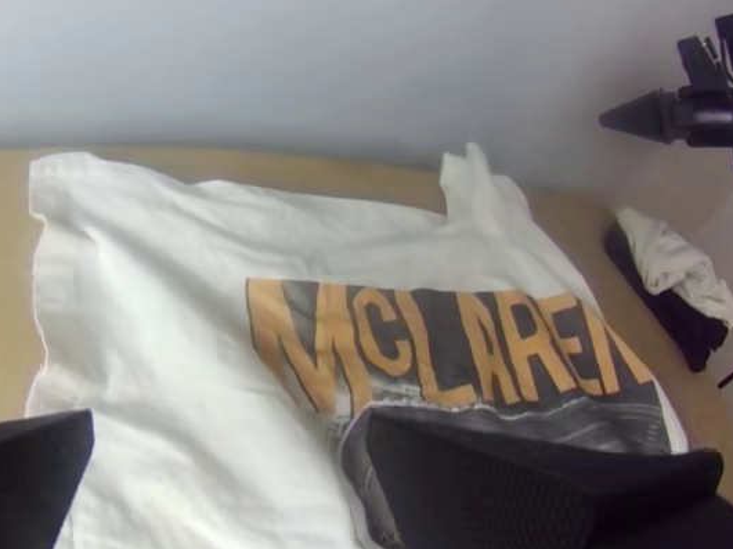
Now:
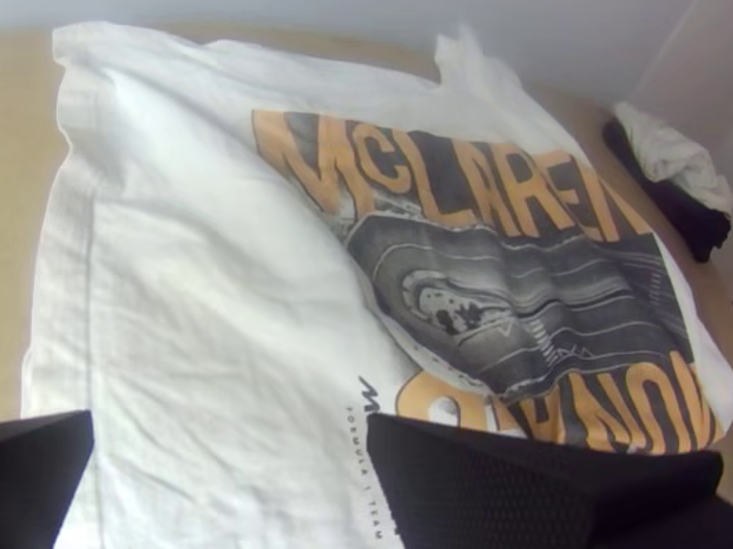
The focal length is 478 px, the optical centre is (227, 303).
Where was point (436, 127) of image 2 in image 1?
[440, 281]
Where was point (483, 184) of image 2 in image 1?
[485, 348]
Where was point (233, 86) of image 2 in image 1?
[226, 247]
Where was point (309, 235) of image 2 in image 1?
[302, 461]
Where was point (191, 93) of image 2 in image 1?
[181, 257]
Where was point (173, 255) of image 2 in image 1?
[158, 474]
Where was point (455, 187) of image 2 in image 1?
[457, 355]
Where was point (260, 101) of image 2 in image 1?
[256, 268]
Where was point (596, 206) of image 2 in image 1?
[599, 355]
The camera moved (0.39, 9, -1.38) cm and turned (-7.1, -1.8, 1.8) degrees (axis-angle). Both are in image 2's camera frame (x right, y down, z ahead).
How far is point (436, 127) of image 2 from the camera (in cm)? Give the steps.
Match in image 1: (440, 281)
Lens distortion: too large to triangulate
Estimated depth ≈ 39.4 cm
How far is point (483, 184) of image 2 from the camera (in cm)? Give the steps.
Match in image 1: (485, 348)
Lens distortion: too large to triangulate
Estimated depth ≈ 36.8 cm
